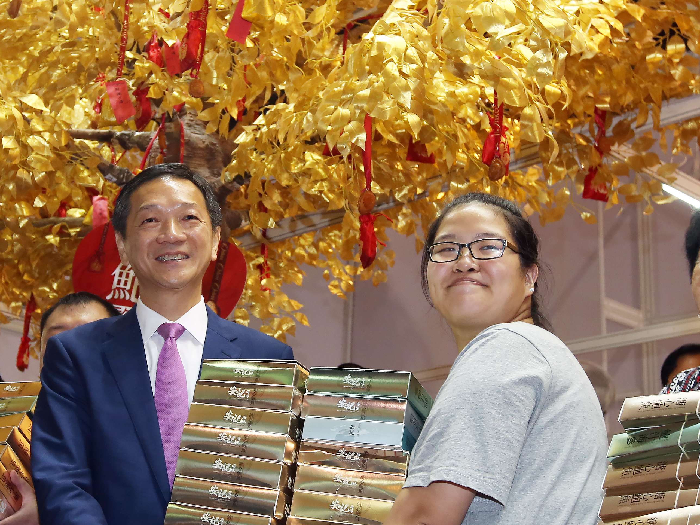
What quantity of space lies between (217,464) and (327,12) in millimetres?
1818

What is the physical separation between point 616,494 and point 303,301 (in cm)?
648

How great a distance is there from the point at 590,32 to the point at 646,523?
7.09ft

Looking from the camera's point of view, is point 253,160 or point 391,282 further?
point 391,282

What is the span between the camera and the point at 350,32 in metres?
3.85

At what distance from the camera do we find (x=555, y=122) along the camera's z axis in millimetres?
3778

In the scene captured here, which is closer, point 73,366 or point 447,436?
point 447,436

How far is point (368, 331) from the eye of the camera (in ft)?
25.7

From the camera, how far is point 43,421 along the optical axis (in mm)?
2063

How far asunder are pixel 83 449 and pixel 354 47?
135 cm

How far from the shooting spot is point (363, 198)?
3.03m

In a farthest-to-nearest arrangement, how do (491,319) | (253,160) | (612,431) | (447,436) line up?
(612,431), (253,160), (491,319), (447,436)

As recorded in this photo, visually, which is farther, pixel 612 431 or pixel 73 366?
pixel 612 431

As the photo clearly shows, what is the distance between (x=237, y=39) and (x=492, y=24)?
25.3 inches

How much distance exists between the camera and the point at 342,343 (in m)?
7.92

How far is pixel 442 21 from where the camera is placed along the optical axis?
299cm

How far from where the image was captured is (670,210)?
717 centimetres

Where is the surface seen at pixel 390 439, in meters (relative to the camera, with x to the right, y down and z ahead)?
(0.06, 0.26, 1.79)

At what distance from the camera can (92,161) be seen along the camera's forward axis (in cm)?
378

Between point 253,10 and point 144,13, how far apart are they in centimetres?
36

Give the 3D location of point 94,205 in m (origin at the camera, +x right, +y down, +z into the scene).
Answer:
(-0.73, -0.16, 3.35)

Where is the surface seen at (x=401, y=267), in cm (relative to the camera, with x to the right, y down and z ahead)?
(34, 3, 786)

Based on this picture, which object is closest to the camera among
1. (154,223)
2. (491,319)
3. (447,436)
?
(447,436)
